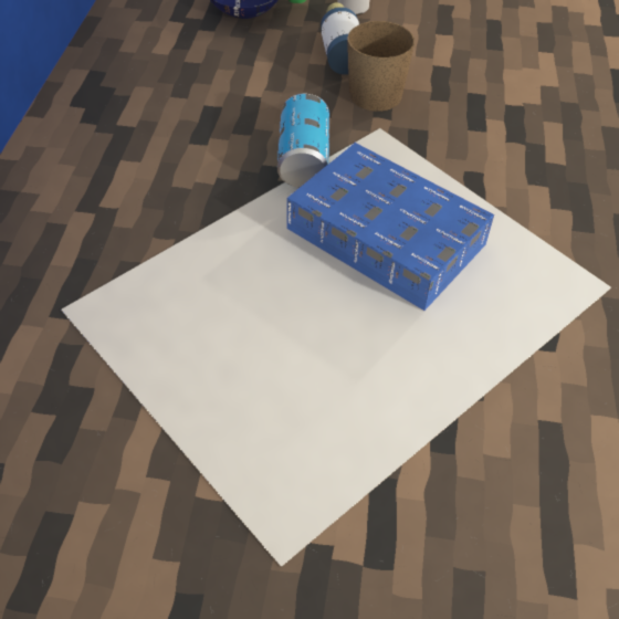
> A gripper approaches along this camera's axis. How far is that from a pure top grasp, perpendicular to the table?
Around 39°
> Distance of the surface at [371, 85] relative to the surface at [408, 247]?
Around 32cm
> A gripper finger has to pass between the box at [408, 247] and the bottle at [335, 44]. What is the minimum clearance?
Around 23cm
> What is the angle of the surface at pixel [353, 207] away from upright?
Around 90°
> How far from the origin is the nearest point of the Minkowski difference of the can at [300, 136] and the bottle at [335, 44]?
Around 14cm
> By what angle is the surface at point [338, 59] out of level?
Around 90°
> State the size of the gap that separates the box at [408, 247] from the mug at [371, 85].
Around 14cm
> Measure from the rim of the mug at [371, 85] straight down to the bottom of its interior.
Around 9cm
